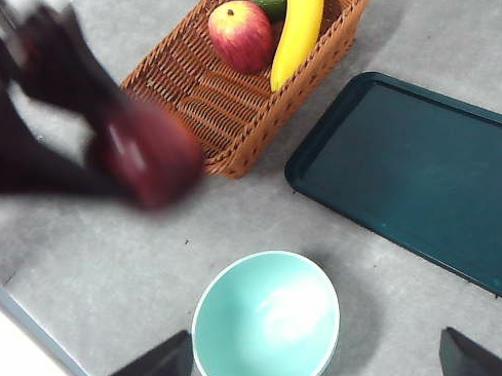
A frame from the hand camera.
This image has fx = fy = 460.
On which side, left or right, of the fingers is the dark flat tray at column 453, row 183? Right.
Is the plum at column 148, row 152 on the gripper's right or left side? Left.
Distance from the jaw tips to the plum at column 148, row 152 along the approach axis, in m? 0.119 metres.
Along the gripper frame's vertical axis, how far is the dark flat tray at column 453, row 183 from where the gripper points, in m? Down 0.041 metres.
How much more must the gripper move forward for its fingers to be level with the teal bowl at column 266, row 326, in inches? 9.8 inches.
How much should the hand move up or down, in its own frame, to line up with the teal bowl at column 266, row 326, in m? Down 0.154 metres.
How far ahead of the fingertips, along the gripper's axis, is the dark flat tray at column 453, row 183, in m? 0.313 metres.
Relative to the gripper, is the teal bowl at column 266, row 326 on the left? Yes.
